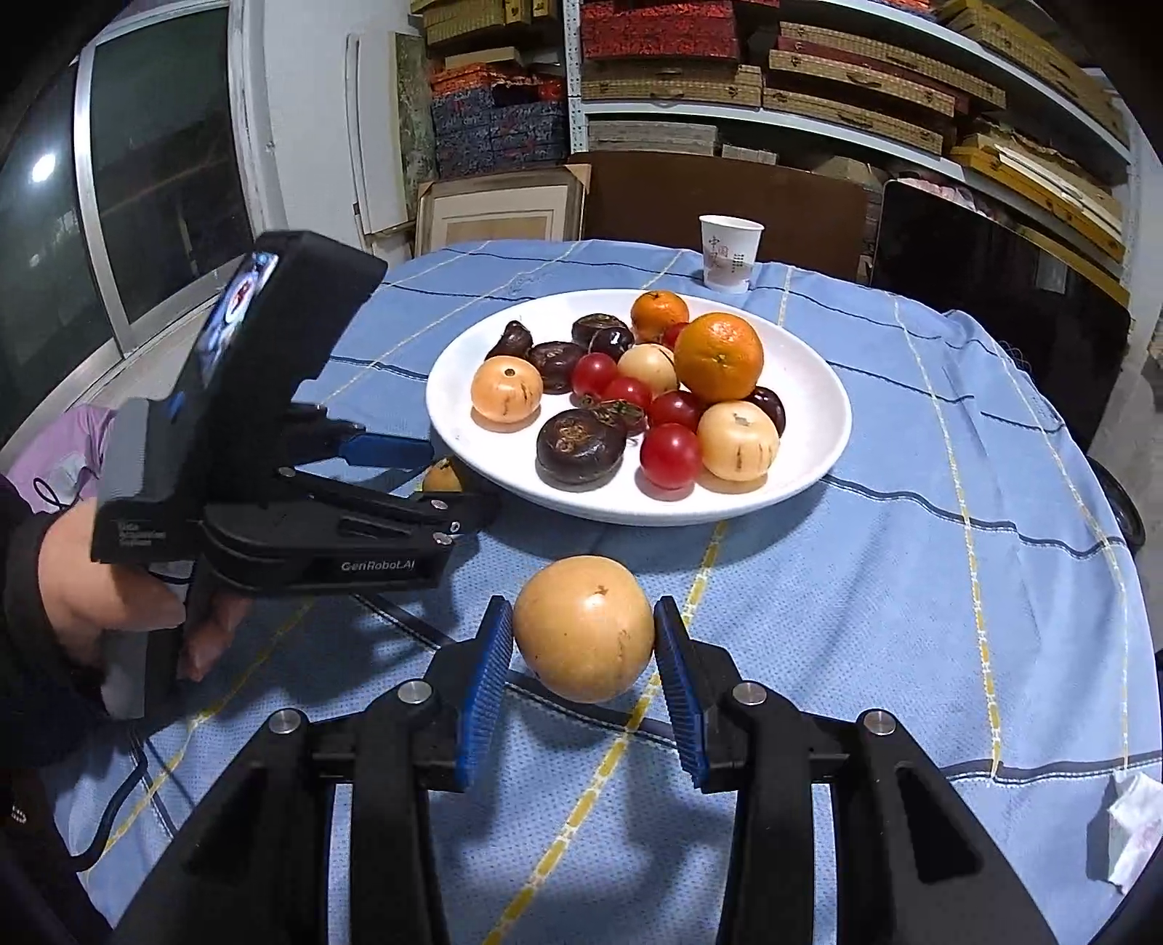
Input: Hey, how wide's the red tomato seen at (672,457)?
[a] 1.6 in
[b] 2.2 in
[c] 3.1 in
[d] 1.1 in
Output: d
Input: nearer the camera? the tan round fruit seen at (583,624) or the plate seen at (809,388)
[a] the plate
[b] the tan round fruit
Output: b
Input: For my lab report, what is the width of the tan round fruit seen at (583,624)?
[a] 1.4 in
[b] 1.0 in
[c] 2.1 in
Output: a
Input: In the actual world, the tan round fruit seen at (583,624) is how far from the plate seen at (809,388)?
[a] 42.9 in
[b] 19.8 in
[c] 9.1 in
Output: c
